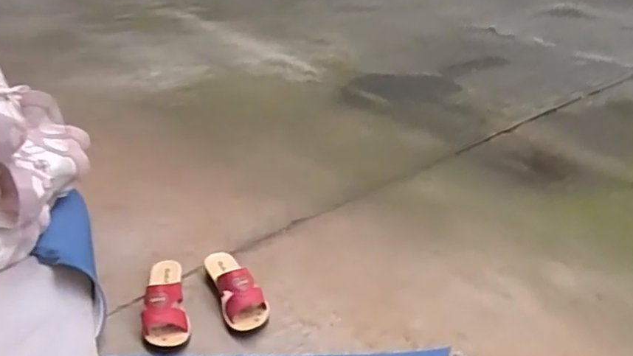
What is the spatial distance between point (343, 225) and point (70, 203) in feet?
2.089

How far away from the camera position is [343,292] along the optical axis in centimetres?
115.7

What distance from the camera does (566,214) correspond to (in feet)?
4.890

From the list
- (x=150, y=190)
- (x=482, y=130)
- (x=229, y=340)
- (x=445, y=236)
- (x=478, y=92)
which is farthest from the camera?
(x=478, y=92)

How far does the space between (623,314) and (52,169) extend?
4.010 ft

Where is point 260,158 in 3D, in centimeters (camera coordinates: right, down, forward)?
(-15.3, -5.2, 157.3)

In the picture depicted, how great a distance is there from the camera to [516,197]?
153.7cm

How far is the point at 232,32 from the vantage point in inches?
101.22

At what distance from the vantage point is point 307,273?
47.27 inches

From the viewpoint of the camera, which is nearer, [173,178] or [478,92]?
[173,178]

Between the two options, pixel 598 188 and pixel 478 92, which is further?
pixel 478 92

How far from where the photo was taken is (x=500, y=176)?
1.630 m

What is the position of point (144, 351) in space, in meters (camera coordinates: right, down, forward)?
(-0.316, 0.319, 1.034)

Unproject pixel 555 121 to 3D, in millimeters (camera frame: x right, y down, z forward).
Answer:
(779, -183, 1949)

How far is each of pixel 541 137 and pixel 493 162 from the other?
0.854ft

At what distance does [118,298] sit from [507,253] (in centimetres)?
84.3

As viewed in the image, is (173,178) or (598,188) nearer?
(173,178)

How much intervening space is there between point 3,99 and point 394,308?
0.897 metres

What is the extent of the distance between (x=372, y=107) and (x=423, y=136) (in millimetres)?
246

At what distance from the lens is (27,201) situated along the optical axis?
43.83 inches

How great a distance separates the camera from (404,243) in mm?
1283

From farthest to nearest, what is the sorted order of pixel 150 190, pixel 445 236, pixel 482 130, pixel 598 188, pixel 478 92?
pixel 478 92 > pixel 482 130 > pixel 598 188 > pixel 150 190 > pixel 445 236

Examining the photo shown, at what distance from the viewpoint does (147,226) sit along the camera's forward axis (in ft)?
4.362
